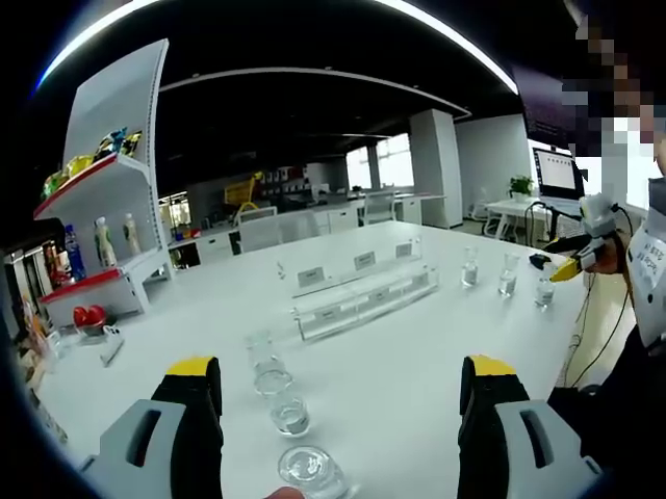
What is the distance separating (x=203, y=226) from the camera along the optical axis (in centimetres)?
405.7

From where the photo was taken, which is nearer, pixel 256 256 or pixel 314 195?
pixel 256 256

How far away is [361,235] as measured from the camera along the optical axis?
113.6 centimetres

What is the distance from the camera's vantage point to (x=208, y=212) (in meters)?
4.342

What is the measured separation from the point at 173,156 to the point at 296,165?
315.6cm

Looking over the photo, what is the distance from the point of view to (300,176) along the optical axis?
5075 millimetres

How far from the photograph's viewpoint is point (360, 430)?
19.3cm

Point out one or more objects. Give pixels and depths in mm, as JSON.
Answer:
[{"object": "table", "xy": [416, 353], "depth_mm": 306}, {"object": "reagent rack", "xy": [364, 296], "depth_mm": 415}]

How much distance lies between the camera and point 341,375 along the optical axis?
287 millimetres

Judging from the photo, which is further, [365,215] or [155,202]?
[365,215]

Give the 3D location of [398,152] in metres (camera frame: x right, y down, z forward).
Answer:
(1.472, -2.569, 5.029)

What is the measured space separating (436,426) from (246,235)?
1.182 metres

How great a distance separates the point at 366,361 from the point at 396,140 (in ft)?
18.833

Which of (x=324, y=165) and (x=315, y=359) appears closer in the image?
(x=315, y=359)

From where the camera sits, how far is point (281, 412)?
175 mm

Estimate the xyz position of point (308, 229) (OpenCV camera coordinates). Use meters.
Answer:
(-0.186, -0.145, 1.296)

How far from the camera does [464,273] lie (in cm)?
48.3

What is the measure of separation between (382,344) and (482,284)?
327 millimetres
